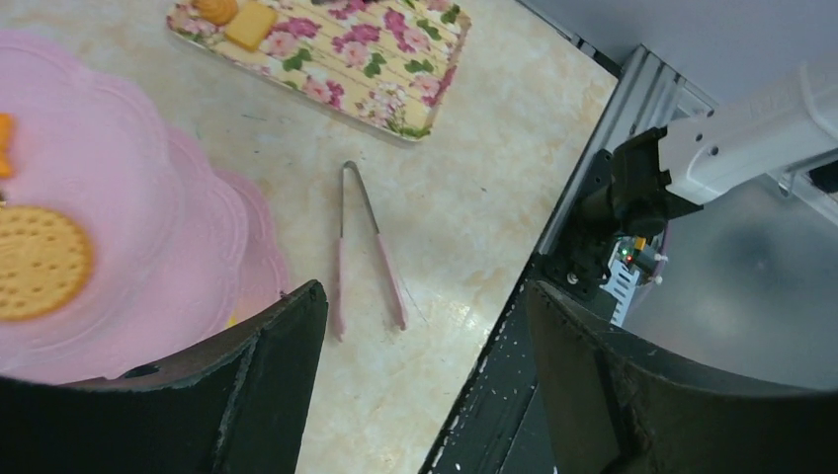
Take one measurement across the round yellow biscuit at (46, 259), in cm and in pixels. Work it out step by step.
True span ≈ 4.3 cm
Edge pixels: (46, 209), (46, 312)
Apparent span = 312 − 209 = 103 px
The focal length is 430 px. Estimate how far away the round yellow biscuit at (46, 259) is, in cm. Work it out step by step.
Depth = focal length × true span / apparent span = 430 × 4.3 / 103 = 18.0 cm
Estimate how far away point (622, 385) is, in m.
0.077
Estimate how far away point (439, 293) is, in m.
0.447
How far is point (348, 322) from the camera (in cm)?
41.3
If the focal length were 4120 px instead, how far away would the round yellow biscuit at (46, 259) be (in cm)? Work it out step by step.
Depth = focal length × true span / apparent span = 4120 × 4.3 / 103 = 172.0 cm
